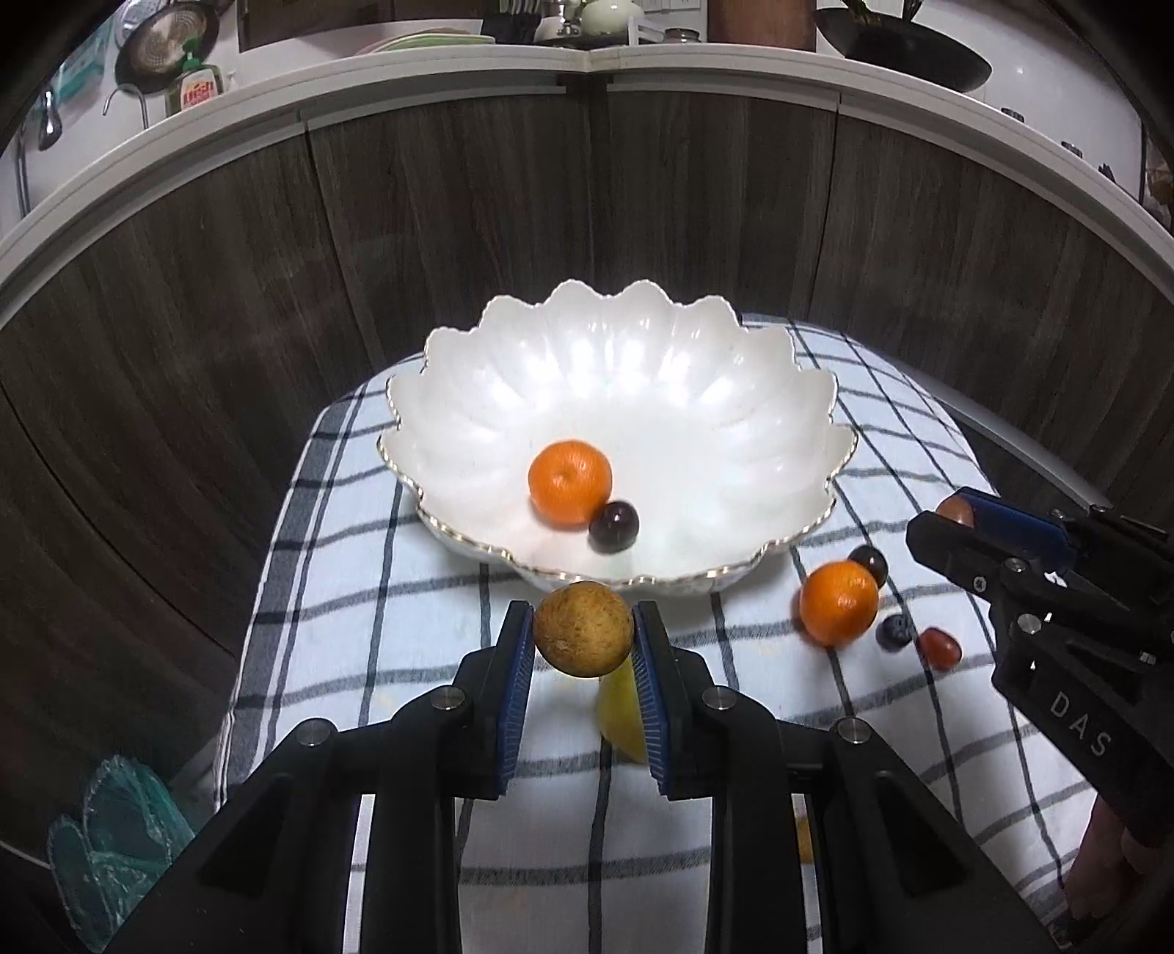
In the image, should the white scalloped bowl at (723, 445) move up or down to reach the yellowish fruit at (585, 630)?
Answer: down
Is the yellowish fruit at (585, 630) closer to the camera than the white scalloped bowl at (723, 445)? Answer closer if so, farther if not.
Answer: closer
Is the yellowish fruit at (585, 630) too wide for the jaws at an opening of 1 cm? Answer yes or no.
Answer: yes
